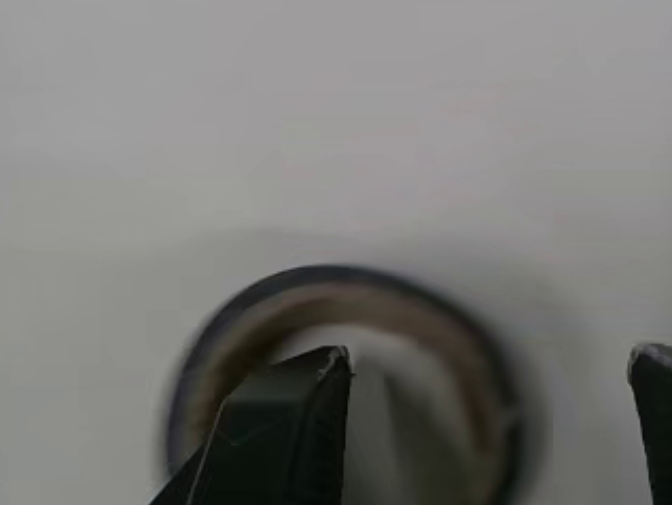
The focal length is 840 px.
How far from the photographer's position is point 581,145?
116 millimetres

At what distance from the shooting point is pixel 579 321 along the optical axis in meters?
0.106

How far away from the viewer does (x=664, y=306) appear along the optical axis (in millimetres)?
105

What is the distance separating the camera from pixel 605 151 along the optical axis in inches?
4.55

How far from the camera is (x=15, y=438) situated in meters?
0.109

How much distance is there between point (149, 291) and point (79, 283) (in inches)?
0.39

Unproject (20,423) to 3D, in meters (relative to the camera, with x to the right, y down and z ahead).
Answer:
(-0.040, 0.022, 0.109)

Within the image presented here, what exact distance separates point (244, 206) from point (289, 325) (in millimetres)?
19

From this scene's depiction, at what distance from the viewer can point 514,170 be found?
11.5 centimetres

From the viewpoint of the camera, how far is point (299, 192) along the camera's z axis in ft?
0.380

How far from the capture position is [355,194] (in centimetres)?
11.5

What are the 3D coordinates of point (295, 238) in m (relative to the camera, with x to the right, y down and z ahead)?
(-0.005, -0.002, 0.113)

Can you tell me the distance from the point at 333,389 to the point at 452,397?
15mm

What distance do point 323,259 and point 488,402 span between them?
0.095ft

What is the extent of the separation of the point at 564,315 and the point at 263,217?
4.2cm

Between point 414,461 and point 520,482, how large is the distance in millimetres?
13

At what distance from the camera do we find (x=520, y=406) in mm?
102

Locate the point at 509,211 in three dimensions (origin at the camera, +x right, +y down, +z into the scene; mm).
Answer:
(24, -6, 113)
